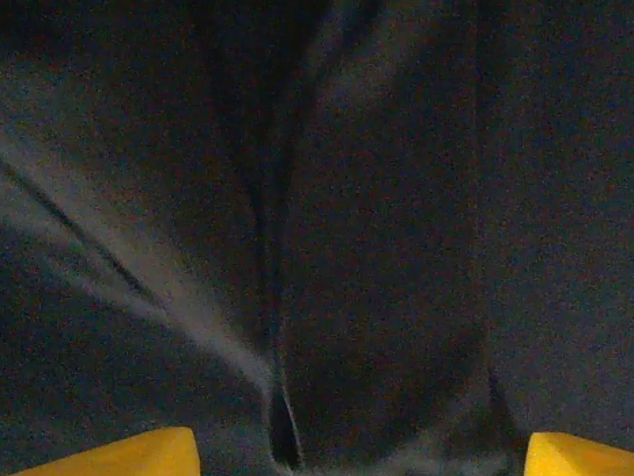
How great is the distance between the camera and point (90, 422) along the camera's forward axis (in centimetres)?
14.5

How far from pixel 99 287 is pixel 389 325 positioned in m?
0.082

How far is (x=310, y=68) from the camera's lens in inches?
5.10

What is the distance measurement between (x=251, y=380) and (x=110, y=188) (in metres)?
0.067

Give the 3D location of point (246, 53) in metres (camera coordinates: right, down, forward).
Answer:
(-0.016, -0.042, 0.125)

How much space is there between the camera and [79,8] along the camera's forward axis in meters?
0.112

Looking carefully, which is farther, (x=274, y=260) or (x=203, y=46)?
(x=274, y=260)

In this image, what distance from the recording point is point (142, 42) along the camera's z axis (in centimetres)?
11.8

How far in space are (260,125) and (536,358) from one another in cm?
13.5

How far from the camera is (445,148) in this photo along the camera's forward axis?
148 mm

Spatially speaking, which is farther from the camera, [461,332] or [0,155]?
[461,332]

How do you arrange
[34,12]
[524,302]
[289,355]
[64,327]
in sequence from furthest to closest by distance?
[524,302] → [289,355] → [64,327] → [34,12]

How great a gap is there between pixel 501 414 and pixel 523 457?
0.028 meters

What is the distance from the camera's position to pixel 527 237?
172mm

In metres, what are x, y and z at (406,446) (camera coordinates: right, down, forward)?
(0.030, 0.071, 0.178)

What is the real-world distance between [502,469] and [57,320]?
0.170 metres

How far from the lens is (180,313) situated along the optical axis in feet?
0.475

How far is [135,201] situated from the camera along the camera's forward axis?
12.9cm

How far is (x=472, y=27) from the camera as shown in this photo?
0.139 metres

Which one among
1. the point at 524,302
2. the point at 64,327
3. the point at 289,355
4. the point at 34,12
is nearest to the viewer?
the point at 34,12

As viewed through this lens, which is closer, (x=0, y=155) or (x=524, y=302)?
(x=0, y=155)

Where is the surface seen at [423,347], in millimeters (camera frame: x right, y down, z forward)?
(35, 35, 171)
